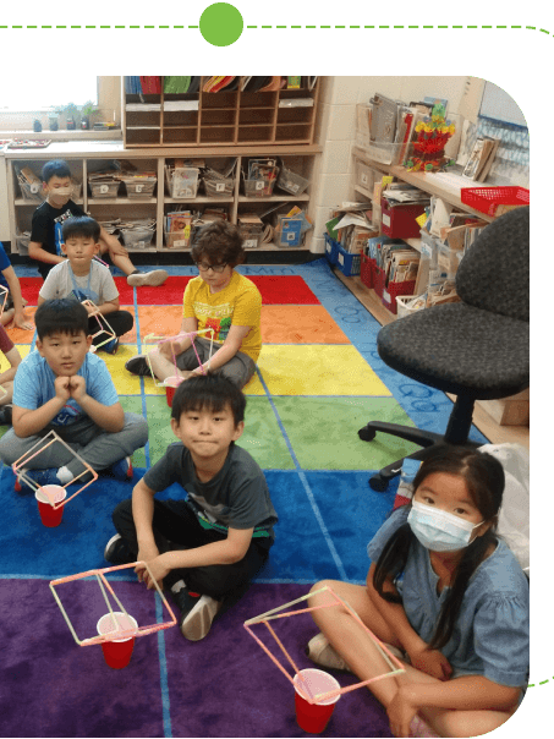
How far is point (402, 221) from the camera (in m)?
3.834
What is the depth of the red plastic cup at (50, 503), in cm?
207.2
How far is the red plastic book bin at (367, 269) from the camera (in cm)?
428.1
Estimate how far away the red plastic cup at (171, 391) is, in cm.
281.1
